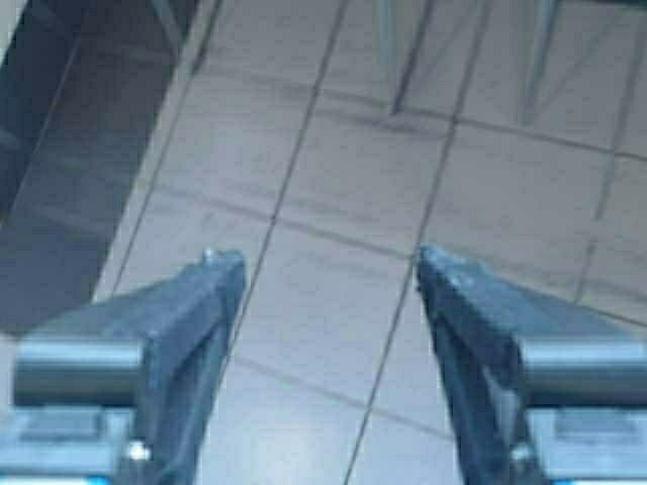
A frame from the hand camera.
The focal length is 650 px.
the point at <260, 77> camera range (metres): 1.28
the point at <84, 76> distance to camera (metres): 1.36
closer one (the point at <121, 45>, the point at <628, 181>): point at <628, 181>
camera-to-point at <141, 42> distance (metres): 1.35
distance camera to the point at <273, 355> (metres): 1.22
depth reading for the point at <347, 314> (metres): 1.20
